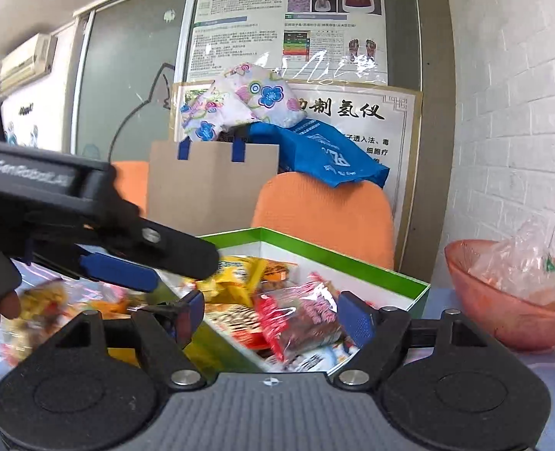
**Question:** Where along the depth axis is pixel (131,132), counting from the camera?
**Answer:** 1144 mm or so.

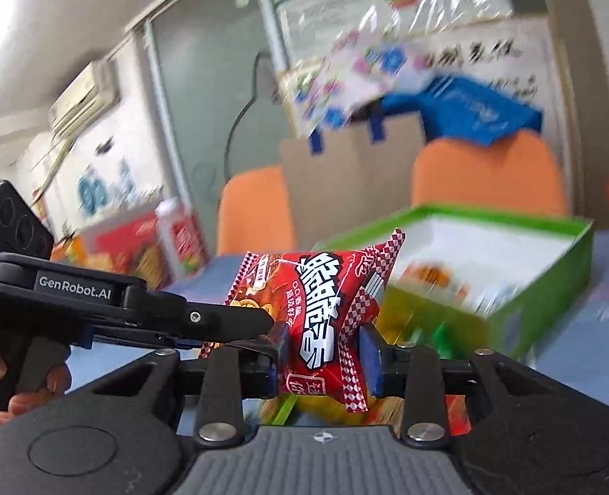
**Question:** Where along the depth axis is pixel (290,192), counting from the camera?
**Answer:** 1019 mm or so.

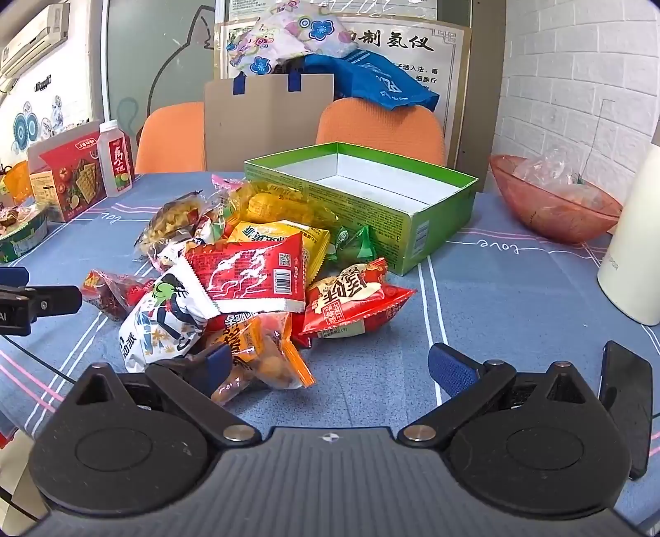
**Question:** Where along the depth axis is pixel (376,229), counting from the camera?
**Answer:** 299 mm or so.

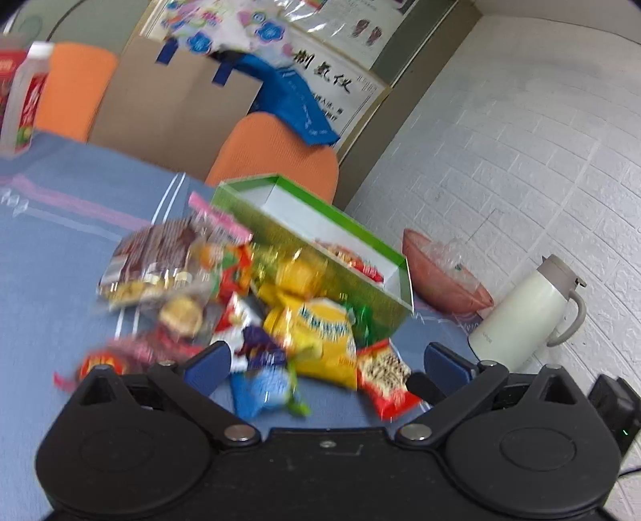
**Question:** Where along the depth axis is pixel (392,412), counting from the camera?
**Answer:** 232 mm or so.

